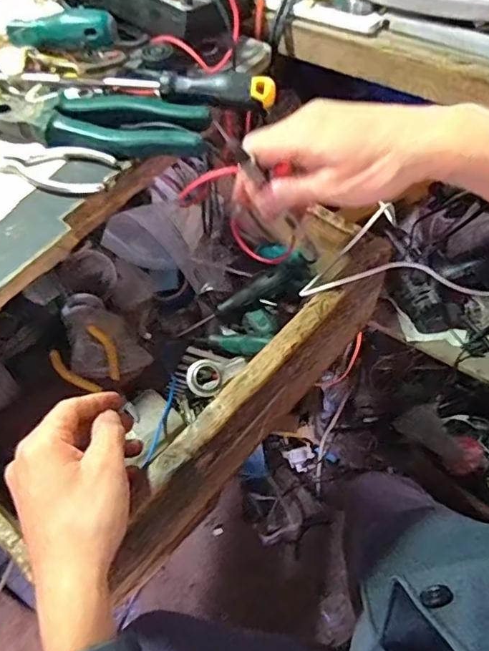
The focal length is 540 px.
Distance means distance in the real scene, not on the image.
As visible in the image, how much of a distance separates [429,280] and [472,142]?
1.409 feet

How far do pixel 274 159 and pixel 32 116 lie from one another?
0.685 feet

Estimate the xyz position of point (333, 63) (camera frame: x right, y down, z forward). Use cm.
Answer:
(8.3, -24.5, 53.8)

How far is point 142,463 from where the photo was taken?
0.44 metres

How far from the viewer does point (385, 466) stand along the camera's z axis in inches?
42.05

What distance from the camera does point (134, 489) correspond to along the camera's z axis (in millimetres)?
398

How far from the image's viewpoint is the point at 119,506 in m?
0.32

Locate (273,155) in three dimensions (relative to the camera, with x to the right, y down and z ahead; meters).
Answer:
(0.019, -0.118, 0.393)

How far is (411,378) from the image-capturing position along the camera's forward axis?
1.00 m

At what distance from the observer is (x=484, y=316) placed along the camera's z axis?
0.79 meters

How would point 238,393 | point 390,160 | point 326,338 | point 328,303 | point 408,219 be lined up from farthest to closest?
point 408,219
point 326,338
point 328,303
point 238,393
point 390,160

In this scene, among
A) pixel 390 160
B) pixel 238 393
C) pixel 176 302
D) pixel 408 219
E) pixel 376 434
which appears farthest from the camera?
pixel 376 434

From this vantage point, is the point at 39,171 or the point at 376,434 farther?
the point at 376,434

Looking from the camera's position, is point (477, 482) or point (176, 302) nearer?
point (176, 302)

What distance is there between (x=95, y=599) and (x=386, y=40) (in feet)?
1.65

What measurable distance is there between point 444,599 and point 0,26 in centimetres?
59.1

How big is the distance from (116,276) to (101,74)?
0.19 meters

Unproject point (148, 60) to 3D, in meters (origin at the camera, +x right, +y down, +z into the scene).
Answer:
(-0.087, -0.234, 0.500)

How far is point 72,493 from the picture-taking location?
0.31m

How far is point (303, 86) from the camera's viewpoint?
2.190 feet

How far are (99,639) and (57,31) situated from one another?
470mm

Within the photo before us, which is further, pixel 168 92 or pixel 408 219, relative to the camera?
pixel 408 219

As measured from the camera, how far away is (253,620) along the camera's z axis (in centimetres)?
102.5
